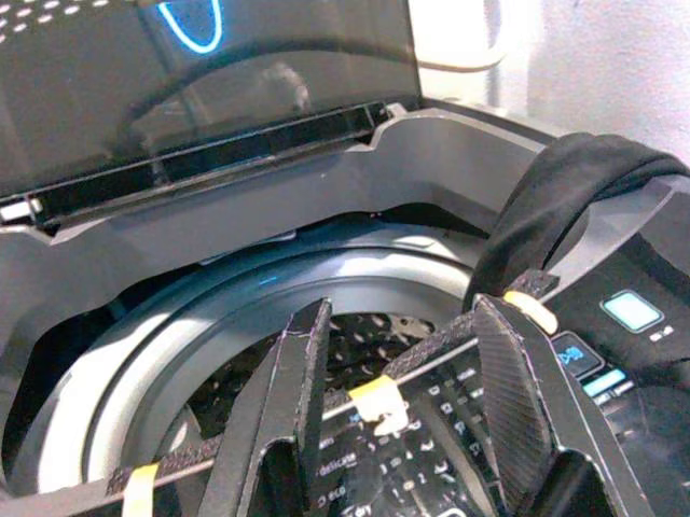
- how far away is the spot at x=88, y=201 from the spot at x=228, y=271
A) 10 cm
B) 15 cm
- B
- What's the straight distance from the spot at x=210, y=228 over to the spot at x=133, y=310?
A) 12 cm
B) 3 cm
C) 5 cm
D) 1 cm
- A
- How far away does the spot at x=154, y=120 sit from the point where this was shot?
A) 26 cm
B) 74 cm
C) 52 cm
D) 37 cm
- D
- Between the spot at x=133, y=310 and the spot at x=353, y=298, which is further from where the shot was taken?
A) the spot at x=133, y=310
B) the spot at x=353, y=298
- B
- Range to the spot at x=228, y=271?
A) 29 cm
B) 47 cm
C) 17 cm
- B
- How much further away from here is the spot at x=210, y=228 than the spot at x=651, y=448?
A) 50 cm
B) 26 cm
- B
- Can you estimate how far the spot at x=353, y=298 is from the spot at x=154, y=120?
A) 6 cm
B) 59 cm
C) 28 cm
D) 14 cm
- C
